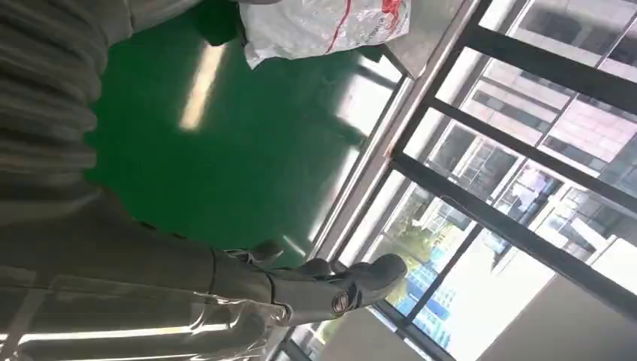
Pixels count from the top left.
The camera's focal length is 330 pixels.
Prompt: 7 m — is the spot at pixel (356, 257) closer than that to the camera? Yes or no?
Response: yes

